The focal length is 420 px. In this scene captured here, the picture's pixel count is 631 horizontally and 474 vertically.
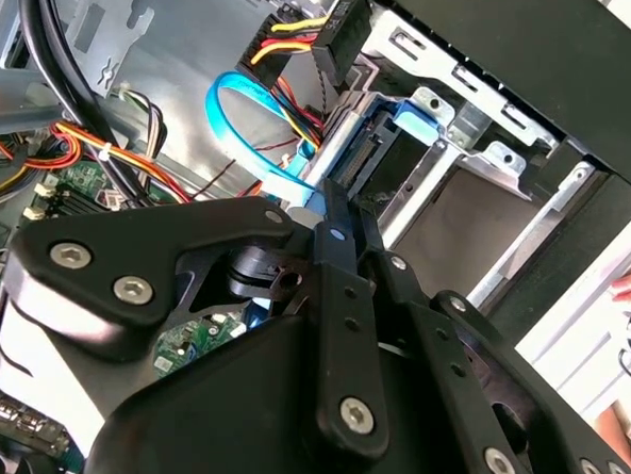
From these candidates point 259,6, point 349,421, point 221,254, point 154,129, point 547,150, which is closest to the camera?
point 349,421

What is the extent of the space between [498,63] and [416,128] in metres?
0.032

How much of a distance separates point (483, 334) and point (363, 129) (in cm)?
9.3

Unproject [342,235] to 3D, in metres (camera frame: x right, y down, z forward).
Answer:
(0.008, 0.000, 0.127)

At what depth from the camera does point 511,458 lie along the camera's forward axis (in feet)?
0.220

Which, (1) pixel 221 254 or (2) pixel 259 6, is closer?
(1) pixel 221 254

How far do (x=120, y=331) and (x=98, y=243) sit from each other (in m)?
0.019

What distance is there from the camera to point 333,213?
0.139m

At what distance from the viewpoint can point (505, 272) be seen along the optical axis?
0.165m

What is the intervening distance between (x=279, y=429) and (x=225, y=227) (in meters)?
0.050

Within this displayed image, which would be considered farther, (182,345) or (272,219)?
(182,345)

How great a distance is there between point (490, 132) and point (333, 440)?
0.449ft

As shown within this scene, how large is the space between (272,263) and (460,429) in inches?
2.38

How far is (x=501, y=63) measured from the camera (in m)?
0.135

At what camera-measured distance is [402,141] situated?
16.3 centimetres

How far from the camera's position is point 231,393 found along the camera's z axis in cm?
6.6

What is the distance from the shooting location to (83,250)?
0.073 m

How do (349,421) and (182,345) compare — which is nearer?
(349,421)

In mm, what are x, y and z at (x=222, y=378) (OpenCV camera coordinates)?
(-15, 23, 68)

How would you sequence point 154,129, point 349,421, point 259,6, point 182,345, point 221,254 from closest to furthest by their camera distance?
point 349,421
point 221,254
point 154,129
point 259,6
point 182,345

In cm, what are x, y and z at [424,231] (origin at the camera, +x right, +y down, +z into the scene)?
(7.7, -0.4, 29.9)

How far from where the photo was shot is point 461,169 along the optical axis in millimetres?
281

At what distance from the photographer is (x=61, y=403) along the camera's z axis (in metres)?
0.068
